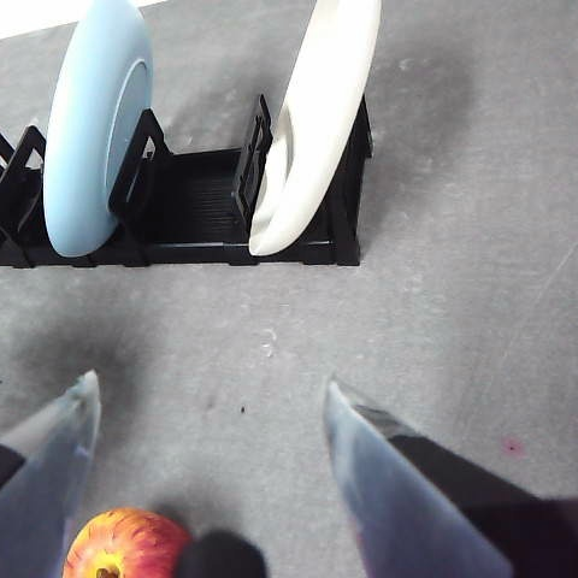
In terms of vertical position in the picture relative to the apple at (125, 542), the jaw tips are further up.
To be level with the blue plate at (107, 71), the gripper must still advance 10.2in.
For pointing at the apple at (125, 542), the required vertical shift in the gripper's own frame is down.
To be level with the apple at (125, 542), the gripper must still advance 4.0in.
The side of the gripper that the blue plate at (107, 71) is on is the left.
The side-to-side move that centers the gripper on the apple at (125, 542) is 1.7in to the left.
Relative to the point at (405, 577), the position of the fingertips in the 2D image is higher.
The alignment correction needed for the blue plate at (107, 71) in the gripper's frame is 2.6in to the left and 3.0in up.
